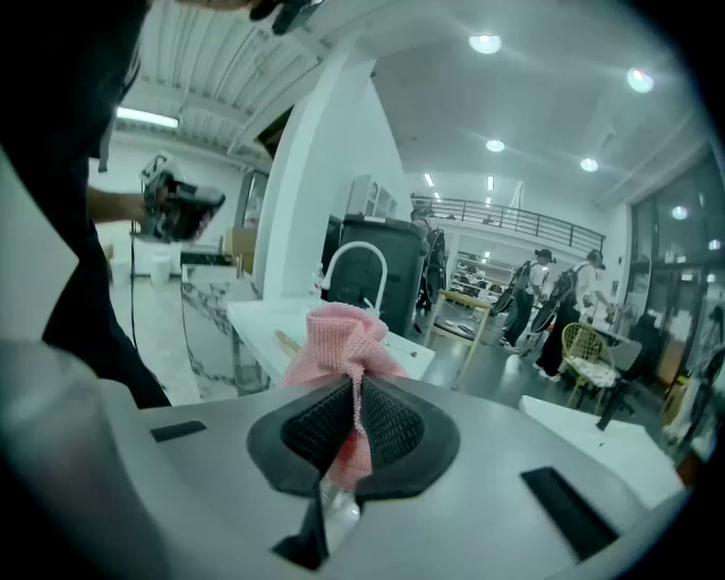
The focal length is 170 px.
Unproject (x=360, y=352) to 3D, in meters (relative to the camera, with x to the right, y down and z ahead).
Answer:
(-0.001, 0.040, 0.100)

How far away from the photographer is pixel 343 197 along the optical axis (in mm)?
2233

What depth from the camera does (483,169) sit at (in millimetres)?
4343

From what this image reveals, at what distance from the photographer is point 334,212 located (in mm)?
2184

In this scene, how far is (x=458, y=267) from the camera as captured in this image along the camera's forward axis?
226.92 inches

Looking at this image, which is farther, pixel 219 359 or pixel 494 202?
pixel 494 202

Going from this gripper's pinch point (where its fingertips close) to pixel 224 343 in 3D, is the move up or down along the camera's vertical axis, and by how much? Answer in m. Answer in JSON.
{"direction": "down", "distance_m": 0.325}

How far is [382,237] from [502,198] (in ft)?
22.016

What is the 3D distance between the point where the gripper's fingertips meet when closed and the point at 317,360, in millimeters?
22

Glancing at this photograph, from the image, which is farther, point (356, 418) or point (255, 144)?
point (255, 144)

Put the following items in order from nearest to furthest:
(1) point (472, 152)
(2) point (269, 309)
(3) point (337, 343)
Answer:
(3) point (337, 343), (2) point (269, 309), (1) point (472, 152)

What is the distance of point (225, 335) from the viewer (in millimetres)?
919

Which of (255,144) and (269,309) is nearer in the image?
(269,309)

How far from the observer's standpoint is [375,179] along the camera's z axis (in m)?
2.595

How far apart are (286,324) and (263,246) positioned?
1.082m

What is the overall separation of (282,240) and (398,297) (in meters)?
0.717

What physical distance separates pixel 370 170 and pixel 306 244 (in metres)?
2.368

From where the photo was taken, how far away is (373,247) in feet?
1.937

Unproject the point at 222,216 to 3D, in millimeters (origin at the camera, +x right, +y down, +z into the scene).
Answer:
(-2738, -1377, 2675)

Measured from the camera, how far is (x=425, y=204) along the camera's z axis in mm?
6195

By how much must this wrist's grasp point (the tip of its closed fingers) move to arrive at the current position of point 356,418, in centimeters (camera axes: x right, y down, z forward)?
(0.3, 3.4, -1.0)

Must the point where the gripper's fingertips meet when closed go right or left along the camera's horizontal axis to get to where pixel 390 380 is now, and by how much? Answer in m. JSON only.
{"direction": "right", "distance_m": 0.023}

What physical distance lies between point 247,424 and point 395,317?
1.010 meters

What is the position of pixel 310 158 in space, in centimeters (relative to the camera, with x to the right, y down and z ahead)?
(-26.3, -66.7, 74.2)

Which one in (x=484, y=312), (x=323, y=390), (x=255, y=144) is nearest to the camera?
(x=323, y=390)

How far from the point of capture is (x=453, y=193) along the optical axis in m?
5.562

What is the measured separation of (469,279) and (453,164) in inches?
158.60
